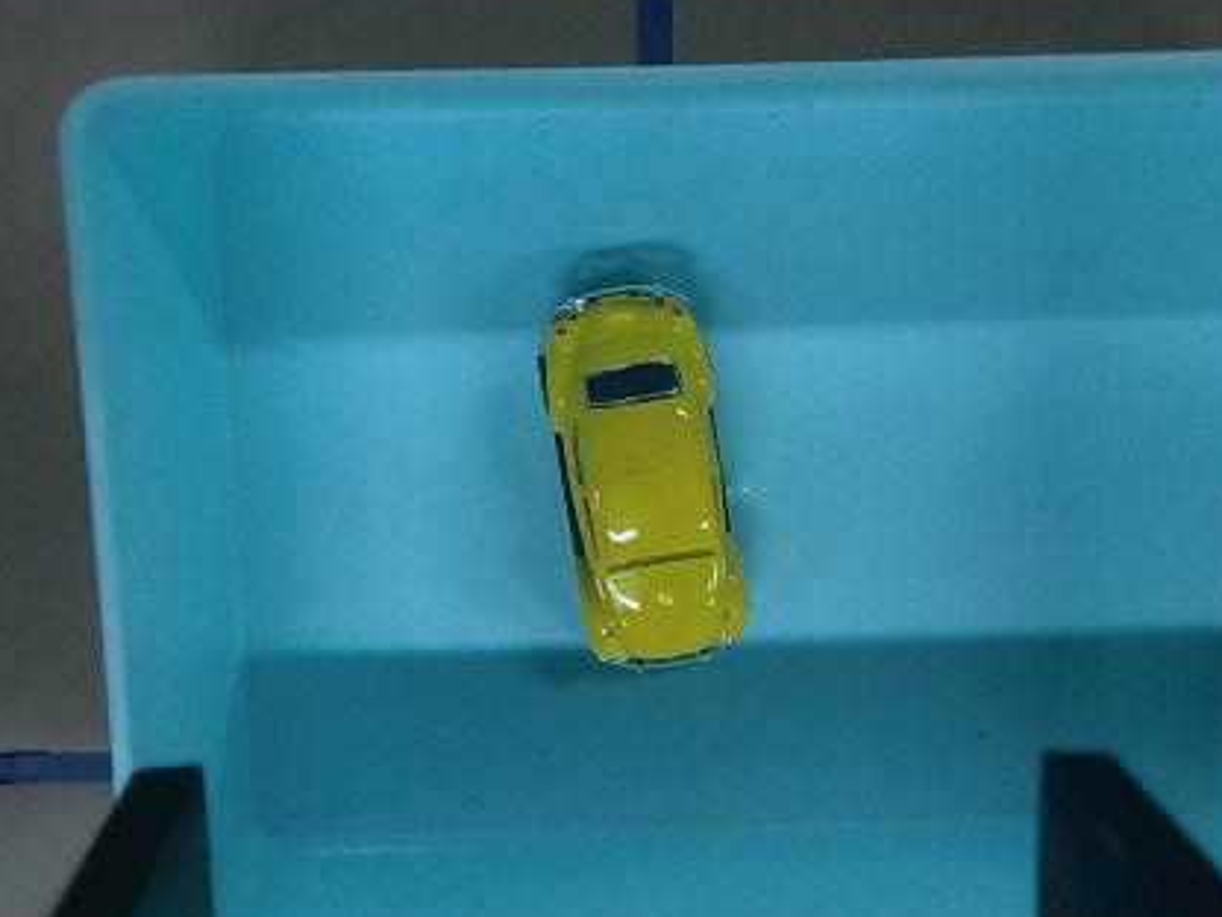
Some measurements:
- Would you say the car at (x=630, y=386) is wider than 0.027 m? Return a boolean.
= true
